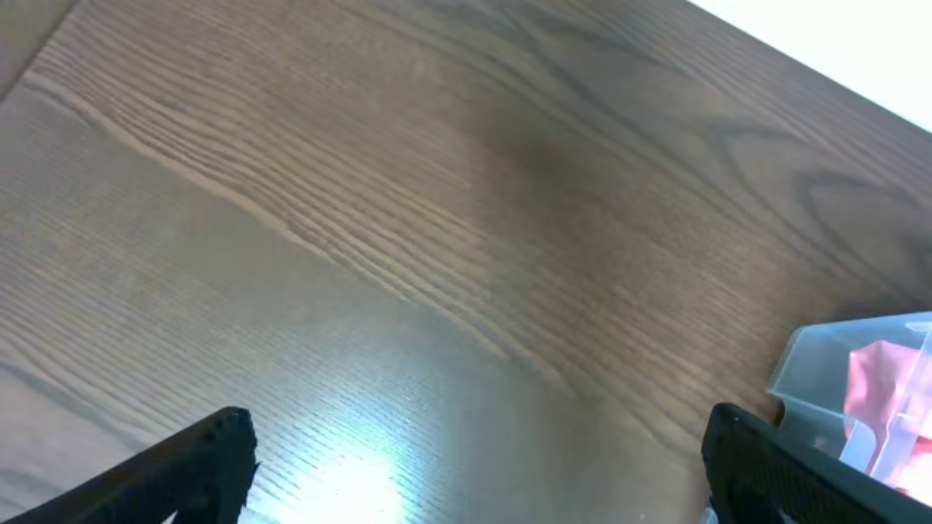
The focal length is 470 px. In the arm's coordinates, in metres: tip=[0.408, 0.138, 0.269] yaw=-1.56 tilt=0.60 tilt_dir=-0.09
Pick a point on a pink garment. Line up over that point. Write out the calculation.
Pink garment: pixel (881, 363)
Going straight down, the gripper lands at: (440, 355)
Error right in the picture: about 0.304 m
Error up in the picture: about -0.001 m
Picture right, in the arm's axes = (cos(yaw), sin(yaw)) = (cos(-1.56), sin(-1.56)) = (0.011, -1.000)
Picture up, in the arm's axes = (-sin(yaw), cos(yaw)) = (1.000, 0.011)
Move = error right * picture right + error up * picture up = 0.304 * (0.011, -1.000) + (-0.001) * (1.000, 0.011) = (0.002, -0.304) m
Goal = tip + move = (0.408, 0.138) + (0.002, -0.304) = (0.410, -0.166) m
Distance to move = sqrt(0.002^2 + (-0.304)^2) = 0.304 m
Lined up before the move (within 0.02 m)? 0.304 >= 0.02, so no
